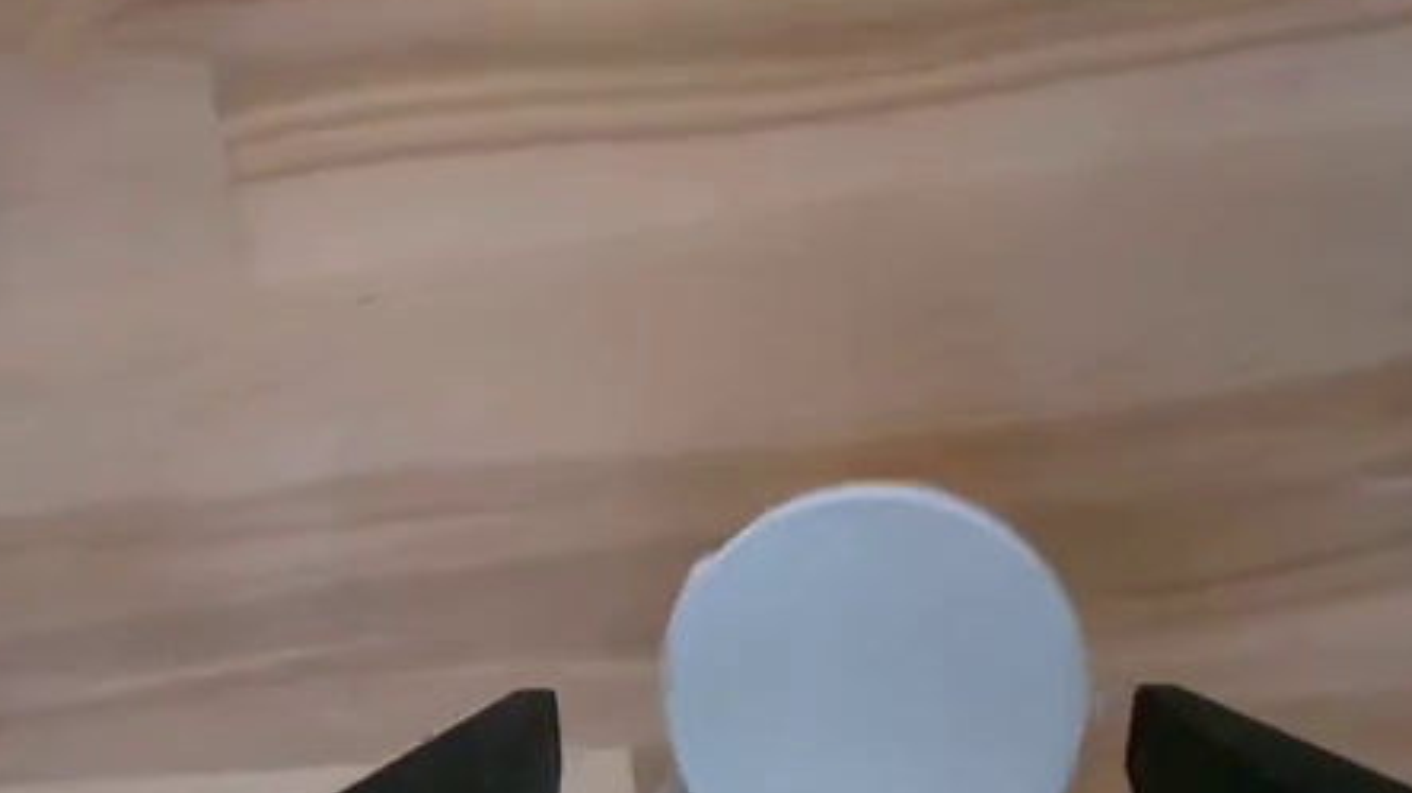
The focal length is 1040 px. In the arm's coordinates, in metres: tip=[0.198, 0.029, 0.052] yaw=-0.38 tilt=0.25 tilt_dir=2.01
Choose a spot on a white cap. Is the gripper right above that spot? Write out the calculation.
White cap: pixel (874, 737)
Going straight down, the gripper lands at: (862, 724)
Error right in the image ≈ 0.002 m
Error up in the image ≈ 0.000 m
Image right, in the arm's axes = (cos(yaw), sin(yaw)) = (cos(-0.38), sin(-0.38)) = (0.929, -0.371)
Image up, in the arm's axes = (-sin(yaw), cos(yaw)) = (0.371, 0.929)
Move = error right × image right + error up × image up = 0.002 × (0.929, -0.371) + 0.000 × (0.371, 0.929) = (0.002, -0.001) m
Goal = tip + move = (0.198, 0.029) + (0.002, -0.001) = (0.200, 0.028) m
Length of the move = √(0.002² + (-0.001)²) = 0.002 m
Lined up (within 0.02 m)? 0.002 < 0.02, so yes
